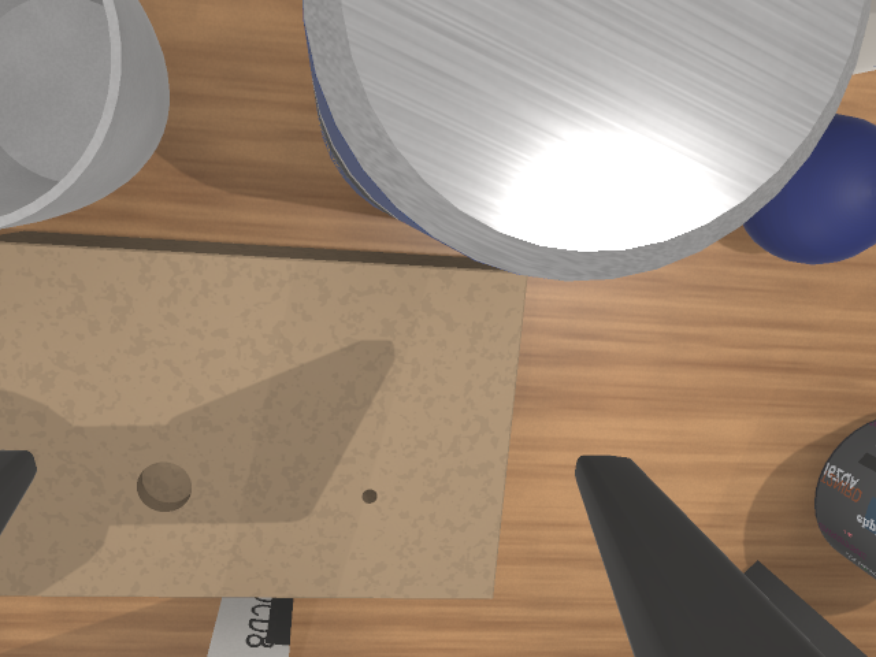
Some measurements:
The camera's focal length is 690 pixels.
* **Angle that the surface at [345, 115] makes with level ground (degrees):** 45
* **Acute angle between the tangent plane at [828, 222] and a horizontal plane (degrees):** 36
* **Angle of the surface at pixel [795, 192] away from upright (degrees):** 40
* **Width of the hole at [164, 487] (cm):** 1.4
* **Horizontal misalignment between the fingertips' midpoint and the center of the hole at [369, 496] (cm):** 4.2
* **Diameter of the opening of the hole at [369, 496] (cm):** 0.4
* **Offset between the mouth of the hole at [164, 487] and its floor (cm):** 0.5
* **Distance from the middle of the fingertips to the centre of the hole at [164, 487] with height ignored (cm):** 5.3
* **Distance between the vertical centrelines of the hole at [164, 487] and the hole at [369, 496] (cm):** 5.3
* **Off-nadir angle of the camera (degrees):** 15
